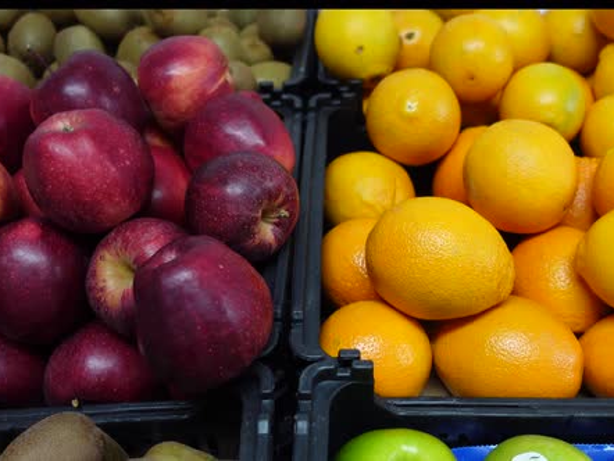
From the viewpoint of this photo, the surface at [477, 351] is fifty-nine centimetres away.
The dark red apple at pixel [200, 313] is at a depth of fifty-two centimetres.
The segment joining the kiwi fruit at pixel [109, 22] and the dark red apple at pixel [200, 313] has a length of forty-seven centimetres.
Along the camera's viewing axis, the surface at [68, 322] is fifty-eight centimetres out.
